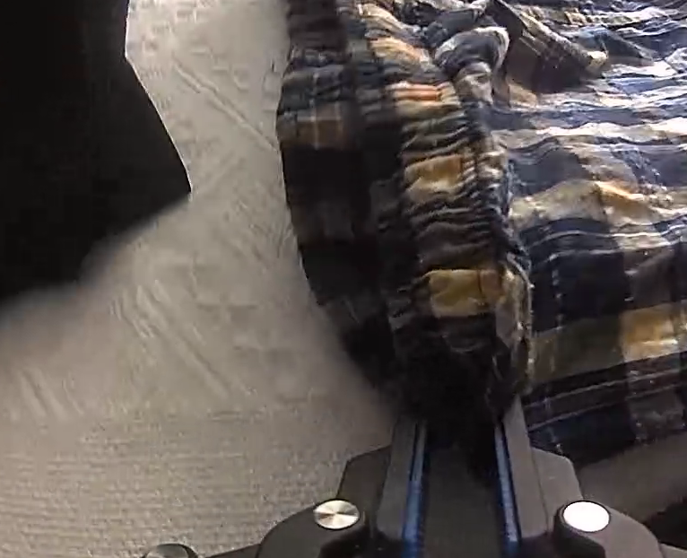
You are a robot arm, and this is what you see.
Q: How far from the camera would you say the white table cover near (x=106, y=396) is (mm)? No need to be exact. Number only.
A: 123
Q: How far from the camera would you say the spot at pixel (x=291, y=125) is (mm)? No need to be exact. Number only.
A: 145
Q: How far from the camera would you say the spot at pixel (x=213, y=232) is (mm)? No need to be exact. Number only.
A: 153
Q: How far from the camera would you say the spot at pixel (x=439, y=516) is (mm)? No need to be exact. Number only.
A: 114
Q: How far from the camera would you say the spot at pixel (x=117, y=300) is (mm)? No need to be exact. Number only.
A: 138
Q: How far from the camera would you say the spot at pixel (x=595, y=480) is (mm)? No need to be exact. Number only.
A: 121
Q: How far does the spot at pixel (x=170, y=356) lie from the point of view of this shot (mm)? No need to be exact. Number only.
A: 131
